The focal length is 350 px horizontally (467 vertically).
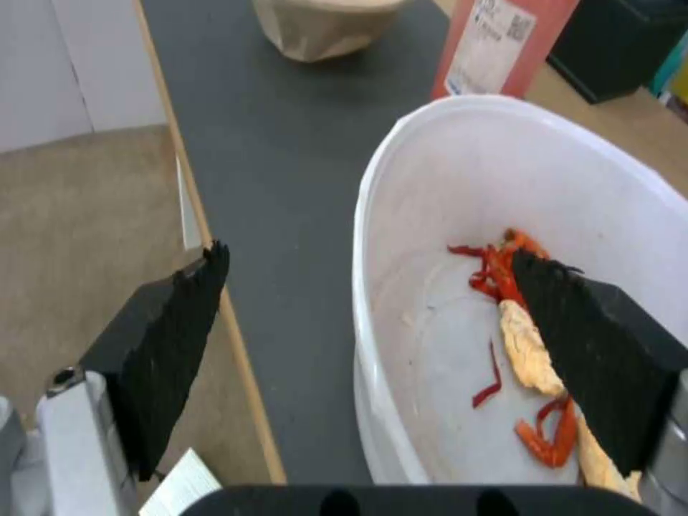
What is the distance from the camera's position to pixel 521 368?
8.89 inches

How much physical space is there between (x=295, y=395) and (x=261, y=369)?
0.081 ft

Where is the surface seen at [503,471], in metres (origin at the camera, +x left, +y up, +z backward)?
(-0.095, -0.097, -0.206)

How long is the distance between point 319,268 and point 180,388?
0.560ft

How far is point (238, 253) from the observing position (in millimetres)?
252

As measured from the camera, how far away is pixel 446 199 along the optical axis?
0.258 meters

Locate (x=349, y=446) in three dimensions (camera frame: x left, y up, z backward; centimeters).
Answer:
(-0.3, -8.5, -20.8)

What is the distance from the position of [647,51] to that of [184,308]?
62.6 centimetres

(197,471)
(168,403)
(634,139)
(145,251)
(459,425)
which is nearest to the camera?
(168,403)

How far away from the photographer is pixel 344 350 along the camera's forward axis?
0.770ft

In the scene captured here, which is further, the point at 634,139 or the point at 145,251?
the point at 145,251

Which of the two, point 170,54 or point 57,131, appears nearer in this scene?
point 170,54

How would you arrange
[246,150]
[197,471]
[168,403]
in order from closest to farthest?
[168,403], [246,150], [197,471]

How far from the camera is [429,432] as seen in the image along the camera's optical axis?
210 mm

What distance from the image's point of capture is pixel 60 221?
109.7 cm

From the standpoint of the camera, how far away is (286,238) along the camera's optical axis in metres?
0.268

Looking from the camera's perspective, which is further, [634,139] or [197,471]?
[197,471]

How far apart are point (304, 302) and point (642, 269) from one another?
228 mm

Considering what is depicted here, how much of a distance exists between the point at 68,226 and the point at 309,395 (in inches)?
48.56

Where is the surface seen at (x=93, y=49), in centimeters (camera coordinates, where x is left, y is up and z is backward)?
(82.9, 51.4, -113.8)

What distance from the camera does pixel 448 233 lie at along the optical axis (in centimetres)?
27.3

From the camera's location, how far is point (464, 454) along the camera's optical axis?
208mm

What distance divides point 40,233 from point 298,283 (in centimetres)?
122.2
